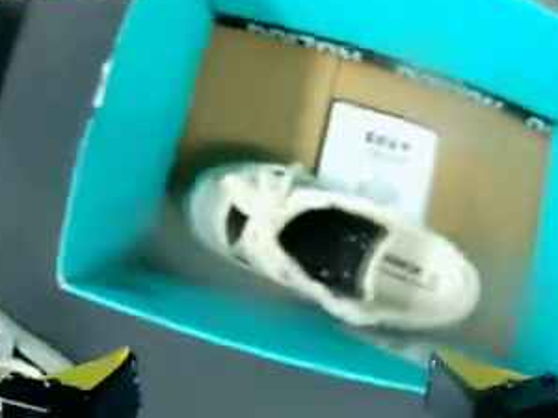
what is distance between the surface at (15,361) and the surface at (73,340)
A: 3.5 cm
B: 14.8 cm
C: 7.2 cm
C
I want to know how far the surface at (328,147) is from the camera.
A: 18.5 cm
B: 37.7 cm
C: 76.8 cm
B
Can you measure the surface at (97,160) to the surface at (47,411)?
A: 20.5 cm
B: 13.4 cm
A
What's the spatial distance between the surface at (460,238) and the surface at (175,97)?
A: 71.0 cm
B: 30.2 cm
C: 108.9 cm
D: 46.3 cm
B
does the surface at (97,160) sit further than 50 cm away from the lens
A: No
B: Yes
A
Less than 30 cm from the camera: is that where the surface at (73,340) is?
A: Yes
B: No
B
depth of the surface at (460,238)
A: 68.0 cm
B: 128.6 cm
C: 36.0 cm
C
Between the surface at (47,411) and the surface at (15,361), which is nearer the lens?
A: the surface at (47,411)
B: the surface at (15,361)
A
